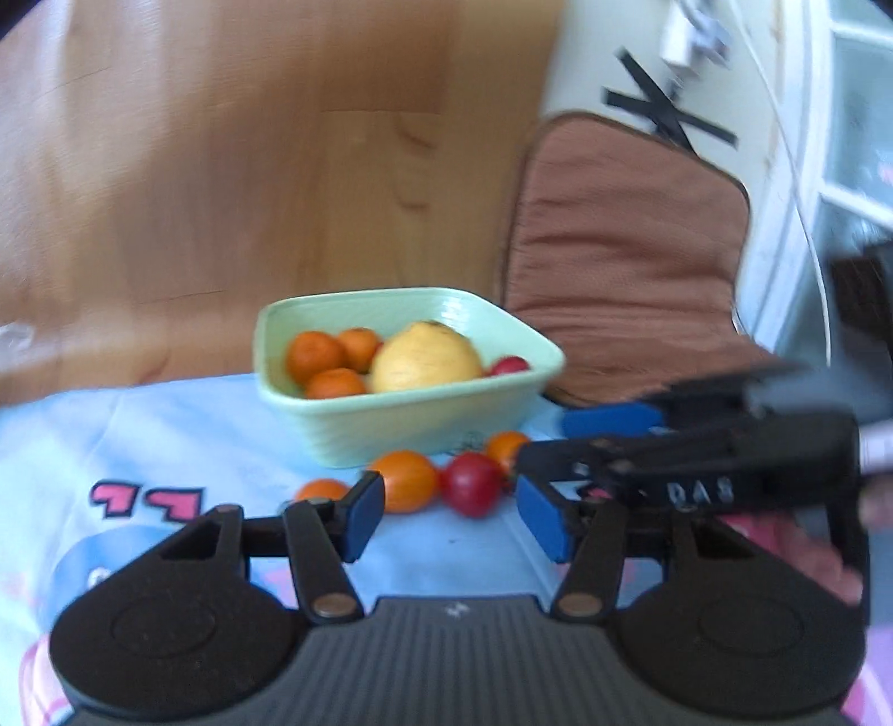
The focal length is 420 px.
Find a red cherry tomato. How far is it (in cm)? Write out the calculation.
Location: (516, 366)
Edge pixels: (490, 368), (527, 361)
Size in the image = √((527 - 490)² + (368 - 361)²) = 38 px
Actual size ≈ 2.1 cm
Distance = focal length · actual size / size in the image = 420 · 2.1 / 38 = 23.2 cm
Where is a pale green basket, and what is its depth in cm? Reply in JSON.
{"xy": [342, 432], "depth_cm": 19.0}
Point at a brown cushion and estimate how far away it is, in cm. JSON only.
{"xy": [628, 235], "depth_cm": 37.5}
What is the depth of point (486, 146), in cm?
30.3
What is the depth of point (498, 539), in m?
0.181
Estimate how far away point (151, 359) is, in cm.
27.9
